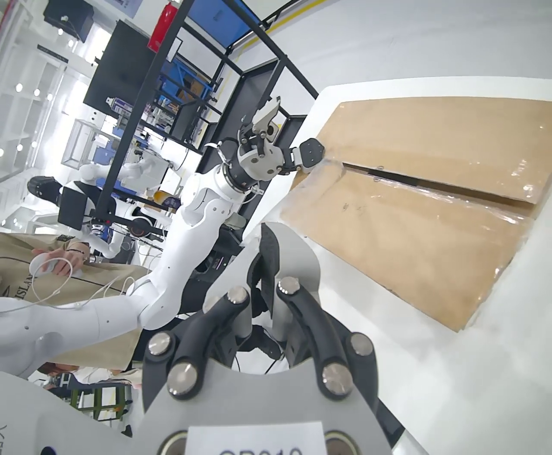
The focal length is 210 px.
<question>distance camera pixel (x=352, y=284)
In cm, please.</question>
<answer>43.1 centimetres</answer>
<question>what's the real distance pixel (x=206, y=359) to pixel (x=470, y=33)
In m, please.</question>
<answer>1.750 metres</answer>
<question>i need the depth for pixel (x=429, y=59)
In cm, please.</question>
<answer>104.6 centimetres</answer>
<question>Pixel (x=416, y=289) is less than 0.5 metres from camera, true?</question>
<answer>Yes</answer>
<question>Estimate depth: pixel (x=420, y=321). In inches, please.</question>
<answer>13.1 inches</answer>
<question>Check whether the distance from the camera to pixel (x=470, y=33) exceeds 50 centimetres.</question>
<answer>Yes</answer>
